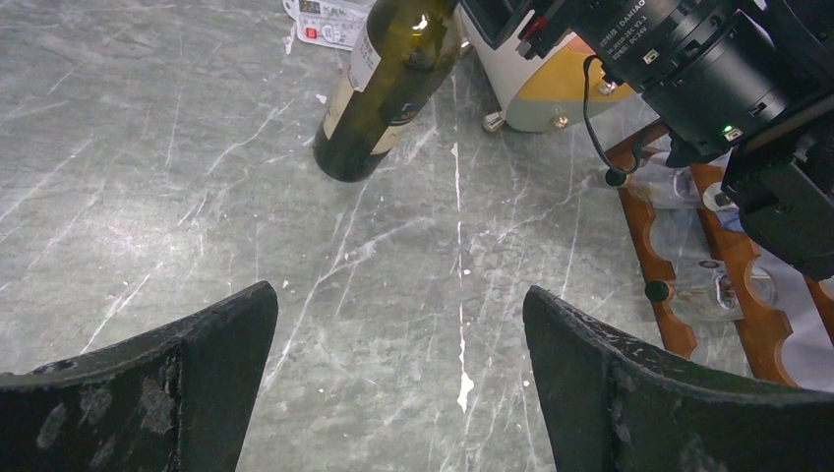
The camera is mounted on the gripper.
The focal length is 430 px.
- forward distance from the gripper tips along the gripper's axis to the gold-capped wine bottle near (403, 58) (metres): 0.212
